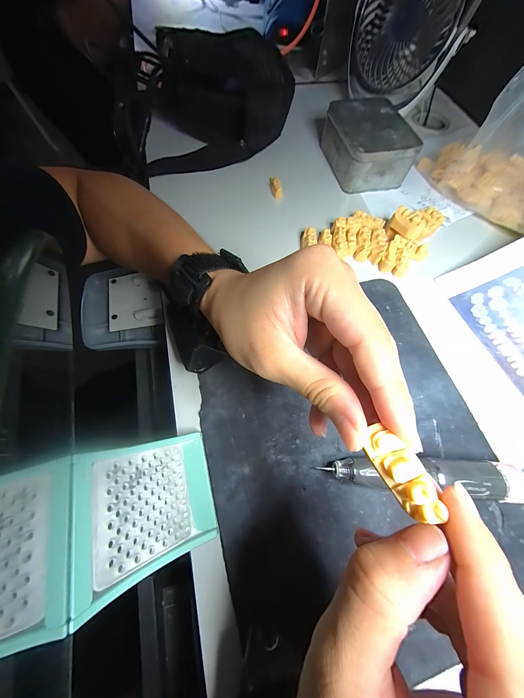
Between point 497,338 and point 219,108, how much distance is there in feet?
1.48

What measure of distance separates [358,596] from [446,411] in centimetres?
20.1

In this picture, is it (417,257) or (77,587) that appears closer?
(77,587)

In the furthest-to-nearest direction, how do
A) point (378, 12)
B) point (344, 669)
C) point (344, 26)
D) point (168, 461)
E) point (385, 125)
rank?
point (344, 26)
point (378, 12)
point (385, 125)
point (168, 461)
point (344, 669)

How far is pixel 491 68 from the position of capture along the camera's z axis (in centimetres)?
37.5

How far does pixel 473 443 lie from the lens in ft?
0.68

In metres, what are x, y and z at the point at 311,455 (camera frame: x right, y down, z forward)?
(0.042, 0.091, 0.198)

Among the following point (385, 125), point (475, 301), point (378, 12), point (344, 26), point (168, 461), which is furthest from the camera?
point (344, 26)

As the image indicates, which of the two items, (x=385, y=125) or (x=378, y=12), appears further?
(x=378, y=12)

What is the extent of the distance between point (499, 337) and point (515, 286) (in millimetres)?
61

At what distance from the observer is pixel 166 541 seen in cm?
15.5

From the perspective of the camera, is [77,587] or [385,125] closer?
[77,587]

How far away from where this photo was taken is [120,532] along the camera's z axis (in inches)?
5.47

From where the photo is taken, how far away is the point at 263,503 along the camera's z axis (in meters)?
0.18

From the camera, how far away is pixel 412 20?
0.31 m

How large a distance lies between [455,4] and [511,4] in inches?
3.80

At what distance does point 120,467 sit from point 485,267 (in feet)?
1.34

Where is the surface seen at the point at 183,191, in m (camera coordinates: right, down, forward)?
(-0.122, -0.244, 0.361)

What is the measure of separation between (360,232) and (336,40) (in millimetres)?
413

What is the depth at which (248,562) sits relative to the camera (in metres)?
0.16

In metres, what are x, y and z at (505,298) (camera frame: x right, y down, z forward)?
(0.266, -0.055, 0.254)

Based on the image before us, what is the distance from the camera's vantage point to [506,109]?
0.24m

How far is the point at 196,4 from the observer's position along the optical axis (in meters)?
0.52
